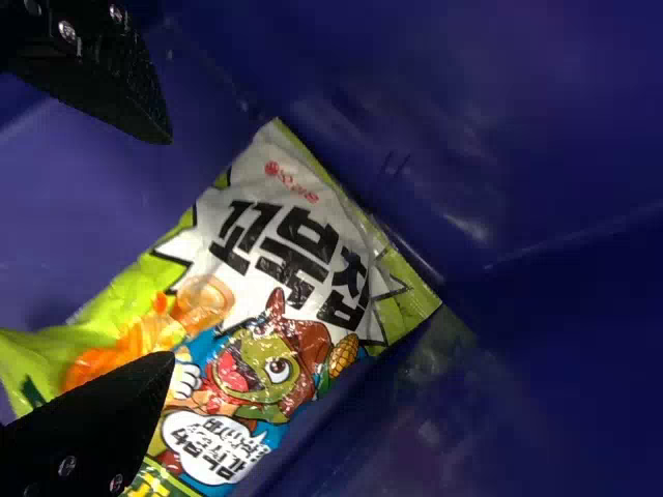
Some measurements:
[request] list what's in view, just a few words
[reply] colorful snack bag, black gripper fingers, blue bin
[request] Which one is closer to the lens, pixel (x=92, y=175) or the snack bag seen at (x=280, y=269), in this image?
[reply] snack bag seen at (x=280, y=269)
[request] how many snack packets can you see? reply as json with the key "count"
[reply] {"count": 1}
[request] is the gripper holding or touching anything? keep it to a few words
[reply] not gripping anything, but one finger overlaps the snack bag
[request] Which is at a greater distance from the camera, pixel (x=184, y=40) or pixel (x=543, y=143)?
[reply] pixel (x=184, y=40)
[request] Any idea how far pixel (x=184, y=40) is from the snack bag seen at (x=280, y=269) (centimeters)?
[reply] 20.3
[request] Range to pixel (x=343, y=42) (centimeters)?
[reply] 20.1
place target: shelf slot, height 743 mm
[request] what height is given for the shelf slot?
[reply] the shelf slot height is 743 mm.
